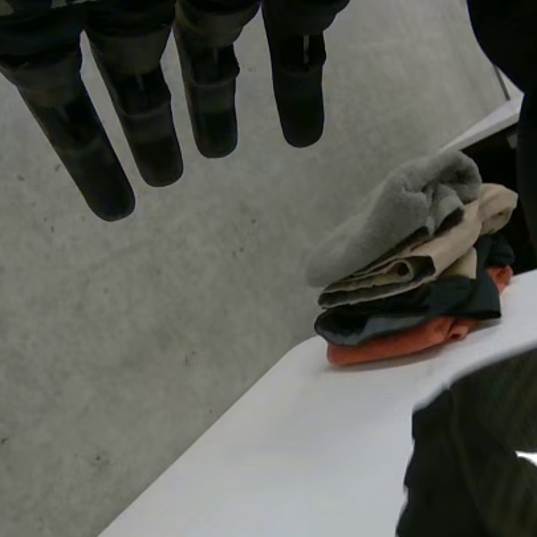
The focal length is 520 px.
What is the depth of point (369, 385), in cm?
64.7
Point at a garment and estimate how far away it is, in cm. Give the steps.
Pixel: (431, 186)
Opposite edges: (312, 285), (468, 157)
Size in the image = √((468 − 312)² + (285 − 157)²) = 202 px
Actual size ≈ 24.5 cm
Distance = focal length × actual size / size in the image = 520 × 24.5 / 202 = 63.1 cm
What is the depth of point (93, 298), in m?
0.731
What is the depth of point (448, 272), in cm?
61.0
